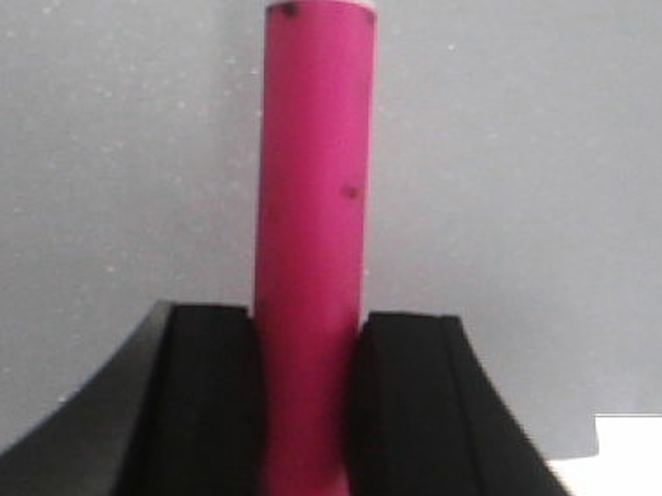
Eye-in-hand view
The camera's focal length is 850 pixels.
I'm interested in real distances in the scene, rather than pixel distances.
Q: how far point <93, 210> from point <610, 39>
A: ~81 mm.
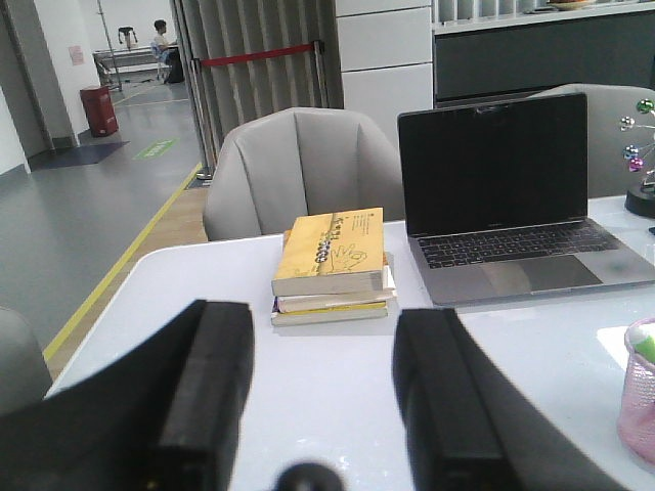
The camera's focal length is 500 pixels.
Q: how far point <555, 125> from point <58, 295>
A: ~2424 mm.
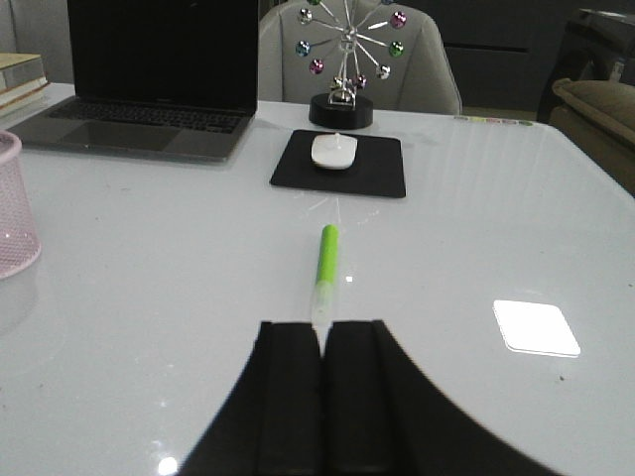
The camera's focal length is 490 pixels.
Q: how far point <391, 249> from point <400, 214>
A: ~74 mm.
